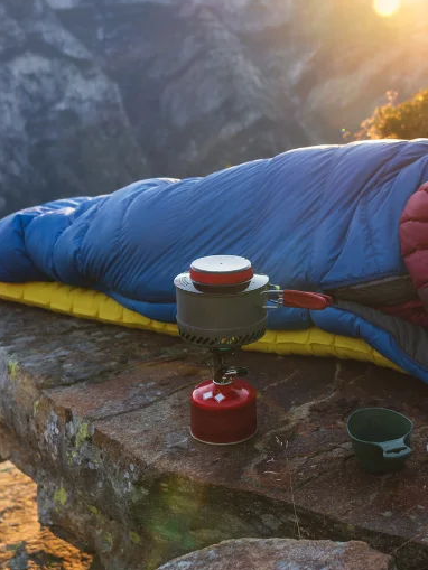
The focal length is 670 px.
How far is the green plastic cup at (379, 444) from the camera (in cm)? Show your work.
Endpoints: (346, 429), (412, 429)
True span ≈ 19.9 cm
Apparent span = 412 - 346 = 66 px
Distance from the camera = focal length × true span / apparent span = 670 × 19.9 / 66 = 202.0 cm
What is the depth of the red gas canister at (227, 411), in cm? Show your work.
Endpoints: (189, 411), (257, 411)
True span ≈ 22.1 cm
Apparent span = 257 - 189 = 68 px
Distance from the camera = focal length × true span / apparent span = 670 × 22.1 / 68 = 217.8 cm
